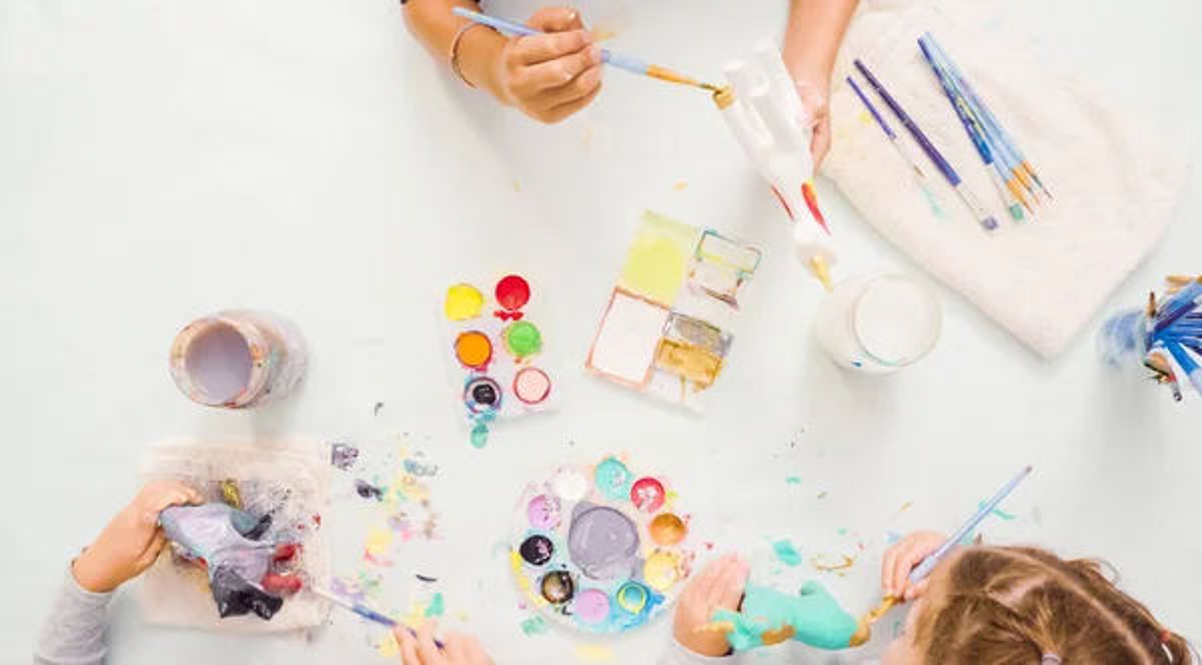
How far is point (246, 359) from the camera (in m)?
0.838
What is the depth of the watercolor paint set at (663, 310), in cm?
88.5
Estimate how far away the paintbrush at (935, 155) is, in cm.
88.7
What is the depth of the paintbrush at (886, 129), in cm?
88.9
